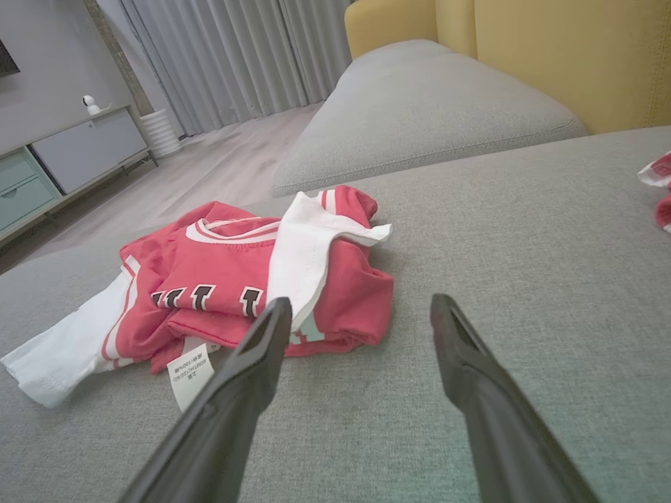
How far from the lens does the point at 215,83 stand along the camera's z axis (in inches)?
141.51

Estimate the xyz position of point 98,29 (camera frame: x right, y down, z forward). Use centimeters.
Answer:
(-183.7, -172.5, 284.2)

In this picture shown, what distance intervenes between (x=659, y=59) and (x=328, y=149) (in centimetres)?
48.6

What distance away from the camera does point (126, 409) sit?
0.663ft

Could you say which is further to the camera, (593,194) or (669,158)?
(593,194)

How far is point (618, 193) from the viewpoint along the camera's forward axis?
0.245 meters

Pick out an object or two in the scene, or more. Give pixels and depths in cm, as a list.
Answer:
- garment [237,279]: 22.7 cm

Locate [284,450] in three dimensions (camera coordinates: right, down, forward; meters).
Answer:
(-0.024, 0.093, 0.156)

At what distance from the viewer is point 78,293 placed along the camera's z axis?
35.1 cm

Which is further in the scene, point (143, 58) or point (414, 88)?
point (143, 58)

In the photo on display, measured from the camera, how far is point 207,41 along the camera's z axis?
11.116ft

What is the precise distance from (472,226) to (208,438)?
0.236 metres

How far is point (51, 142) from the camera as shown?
2084 millimetres

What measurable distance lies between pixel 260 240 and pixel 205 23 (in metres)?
3.848

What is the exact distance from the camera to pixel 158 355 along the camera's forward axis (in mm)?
218

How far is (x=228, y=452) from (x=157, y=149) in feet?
11.561

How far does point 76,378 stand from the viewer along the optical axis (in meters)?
0.214

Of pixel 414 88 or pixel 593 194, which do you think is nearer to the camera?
pixel 593 194
